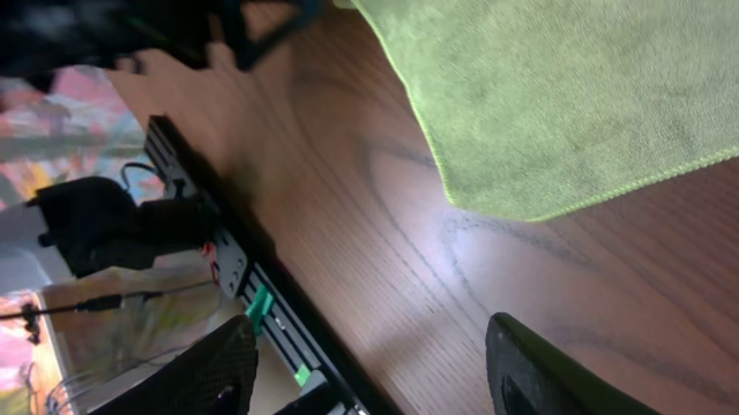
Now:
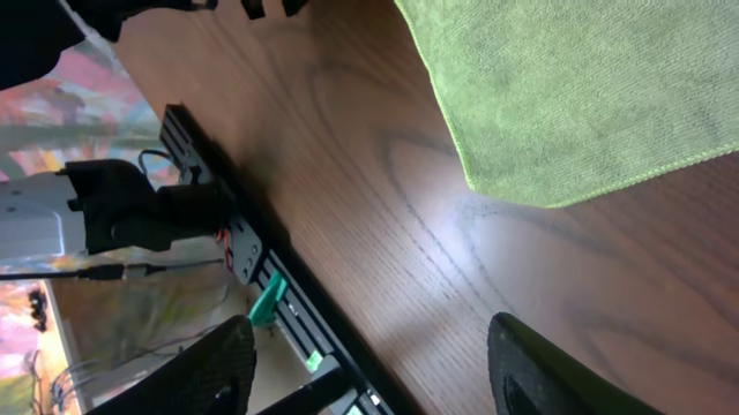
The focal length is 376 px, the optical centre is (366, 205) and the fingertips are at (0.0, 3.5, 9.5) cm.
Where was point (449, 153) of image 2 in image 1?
[428, 166]
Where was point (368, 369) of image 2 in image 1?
[356, 384]
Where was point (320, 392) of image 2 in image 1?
[307, 408]
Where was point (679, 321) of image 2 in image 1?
[660, 335]
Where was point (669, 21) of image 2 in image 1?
[640, 33]
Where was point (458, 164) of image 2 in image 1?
[438, 178]
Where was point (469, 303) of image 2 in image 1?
[453, 317]
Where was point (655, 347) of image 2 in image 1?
[638, 362]
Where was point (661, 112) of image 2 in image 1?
[636, 125]
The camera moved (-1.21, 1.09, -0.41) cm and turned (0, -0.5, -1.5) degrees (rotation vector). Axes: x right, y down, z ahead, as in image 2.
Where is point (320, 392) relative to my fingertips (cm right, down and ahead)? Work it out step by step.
Same point in image 1: (307, 408)
Lens distortion: small
Corrected for the turn = (307, 408) rotated by (0, 0.5, 1.5) degrees = (305, 406)
Shift in x = 305 - 320 = -15 px
Pixels from centre = 305 - 366 = -61 px
Depth = (focal length * move right - pixels from centre * move ahead) / shift = (376 * (-1.21) - (-61) * (-0.41)) / (-15) = (-454.96 - 25.01) / (-15) = -479.97 / (-15) = 32.0 cm
Right of the camera = (x - centre x) * depth / focal length = (320 - 366) * 32.0 / 376 = -3.9 cm
Down from the camera = (y - centre y) * depth / focal length = (392 - 205) * 32.0 / 376 = 15.9 cm
From the fingertips = (right, down, depth) - fingertips = (-3.9, 15.9, 32.0) - (0.0, 3.5, 9.5) = (-3.9, 12.4, 22.5) cm
Between the fingers? no
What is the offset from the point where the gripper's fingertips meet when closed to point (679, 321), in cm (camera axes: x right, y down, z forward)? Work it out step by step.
Same point in image 1: (660, 335)
Lens distortion: small
Corrected for the turn = (660, 335) rotated by (0, 0.5, 1.5) degrees = (662, 344)
Shift in y = 344 - 321 = 23 px
Pixels from centre = 344 - 205 = 139 px
Depth = (focal length * move down - pixels from centre * move ahead) / shift = (376 * 1.09 - 139 * (-0.41)) / 23 = (409.84 - (-56.99)) / 23 = 466.83 / 23 = 20.3 cm
Right of the camera: about 17.2 cm
Down from the camera: about 6.3 cm
From the fingertips = (right, down, depth) - fingertips = (17.2, 6.3, 20.3) - (0.0, 3.5, 9.5) = (17.2, 2.8, 10.8) cm
Between the fingers? no
